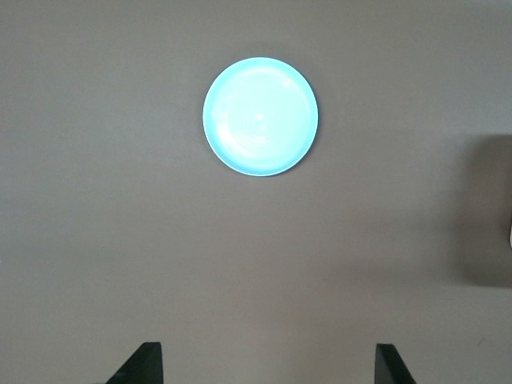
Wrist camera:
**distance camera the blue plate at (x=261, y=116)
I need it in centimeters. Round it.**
58 cm

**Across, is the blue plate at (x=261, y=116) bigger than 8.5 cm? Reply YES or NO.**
YES

